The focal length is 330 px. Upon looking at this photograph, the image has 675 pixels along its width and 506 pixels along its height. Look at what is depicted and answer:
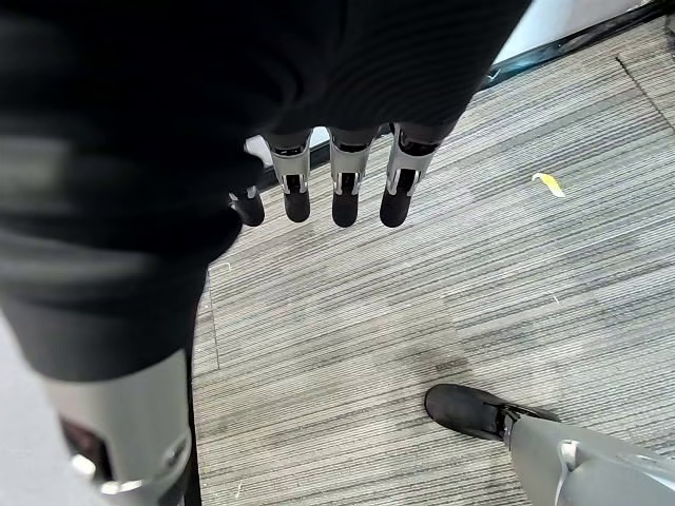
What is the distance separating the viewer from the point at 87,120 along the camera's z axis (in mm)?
43

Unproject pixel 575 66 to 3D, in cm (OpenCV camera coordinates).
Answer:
(47.6, -38.0, 62.1)

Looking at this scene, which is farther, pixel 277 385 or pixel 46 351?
pixel 277 385

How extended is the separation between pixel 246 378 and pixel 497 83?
2.547 ft

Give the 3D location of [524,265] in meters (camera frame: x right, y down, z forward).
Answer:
(0.351, -0.008, 0.578)

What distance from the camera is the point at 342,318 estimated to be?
2.134 feet

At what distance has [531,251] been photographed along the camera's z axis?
0.580 m

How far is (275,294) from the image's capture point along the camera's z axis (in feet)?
2.314

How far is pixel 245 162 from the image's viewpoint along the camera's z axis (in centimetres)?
6.5

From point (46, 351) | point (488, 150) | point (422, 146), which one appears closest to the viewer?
point (46, 351)

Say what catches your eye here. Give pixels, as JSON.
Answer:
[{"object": "small yellow scrap", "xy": [546, 182]}]

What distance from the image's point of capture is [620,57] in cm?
59.9

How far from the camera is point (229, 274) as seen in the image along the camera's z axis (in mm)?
751

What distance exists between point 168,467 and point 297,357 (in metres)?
0.599

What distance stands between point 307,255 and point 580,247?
1.593 feet

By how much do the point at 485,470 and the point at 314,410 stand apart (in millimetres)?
294

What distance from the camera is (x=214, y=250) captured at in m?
0.067

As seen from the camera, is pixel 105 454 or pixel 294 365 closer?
pixel 105 454
